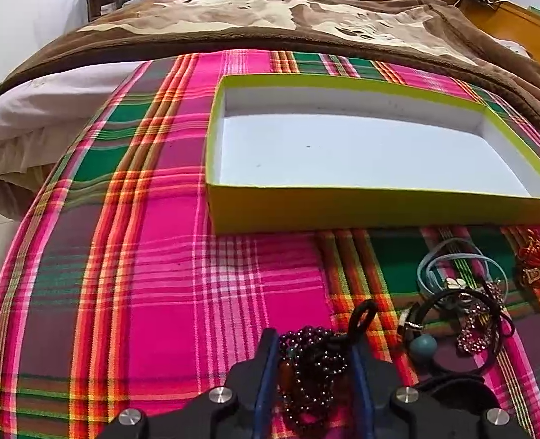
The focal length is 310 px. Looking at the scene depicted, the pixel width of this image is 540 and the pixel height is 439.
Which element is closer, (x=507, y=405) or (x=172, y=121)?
(x=507, y=405)

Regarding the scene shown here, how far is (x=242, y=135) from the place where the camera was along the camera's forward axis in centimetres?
22.8

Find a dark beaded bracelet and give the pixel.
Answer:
[312, 373]

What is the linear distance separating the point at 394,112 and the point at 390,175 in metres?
0.103

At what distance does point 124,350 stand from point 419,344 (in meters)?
0.132

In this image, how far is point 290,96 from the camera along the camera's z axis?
0.255m

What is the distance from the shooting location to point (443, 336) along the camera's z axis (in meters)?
0.124

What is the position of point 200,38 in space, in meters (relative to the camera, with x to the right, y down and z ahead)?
(-0.136, -0.331, 0.481)

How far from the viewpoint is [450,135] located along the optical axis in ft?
0.844

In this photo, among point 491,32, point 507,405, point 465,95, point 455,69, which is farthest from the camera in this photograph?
point 491,32

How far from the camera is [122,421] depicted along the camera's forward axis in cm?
6.1

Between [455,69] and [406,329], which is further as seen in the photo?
[455,69]

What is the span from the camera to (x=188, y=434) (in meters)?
0.058

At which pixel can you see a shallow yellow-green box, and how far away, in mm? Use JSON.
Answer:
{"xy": [367, 209], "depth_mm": 155}

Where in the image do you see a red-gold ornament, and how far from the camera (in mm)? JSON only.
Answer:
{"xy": [535, 259], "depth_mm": 136}

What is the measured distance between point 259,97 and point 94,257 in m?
0.184

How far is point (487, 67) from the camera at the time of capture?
0.815 metres

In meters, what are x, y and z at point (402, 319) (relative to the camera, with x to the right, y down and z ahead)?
(0.057, 0.043, 0.119)

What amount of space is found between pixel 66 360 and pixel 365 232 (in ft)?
0.568

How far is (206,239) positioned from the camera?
0.159 m
